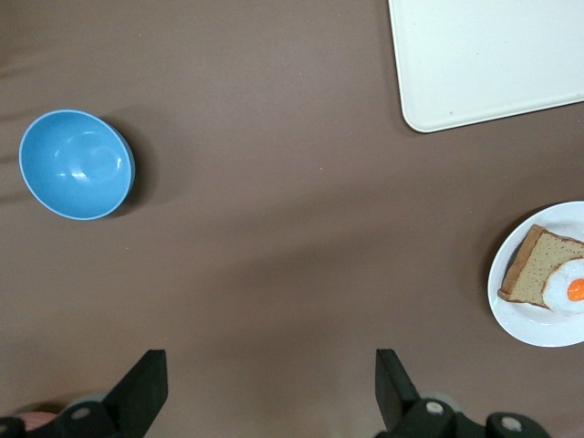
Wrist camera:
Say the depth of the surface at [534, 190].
0.494 m
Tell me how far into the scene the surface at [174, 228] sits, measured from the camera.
0.503 m
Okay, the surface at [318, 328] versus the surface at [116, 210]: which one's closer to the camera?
The surface at [116, 210]
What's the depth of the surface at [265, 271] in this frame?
0.519 m
